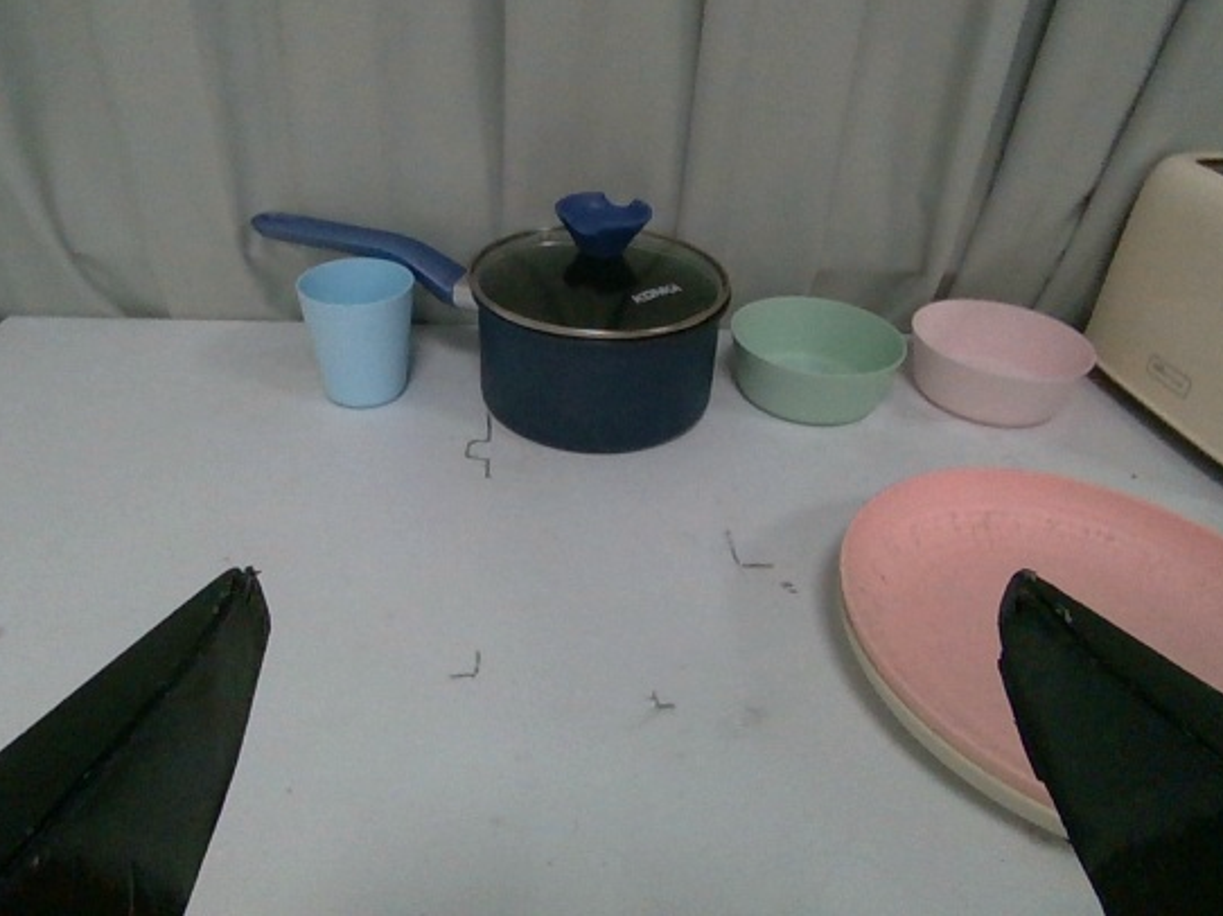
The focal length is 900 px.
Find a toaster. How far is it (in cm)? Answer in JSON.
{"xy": [1172, 323], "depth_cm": 59.2}
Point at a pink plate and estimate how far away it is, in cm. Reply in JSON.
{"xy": [935, 544], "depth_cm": 47.6}
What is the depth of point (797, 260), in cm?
66.7
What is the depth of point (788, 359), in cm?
68.3
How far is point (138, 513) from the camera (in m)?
0.523
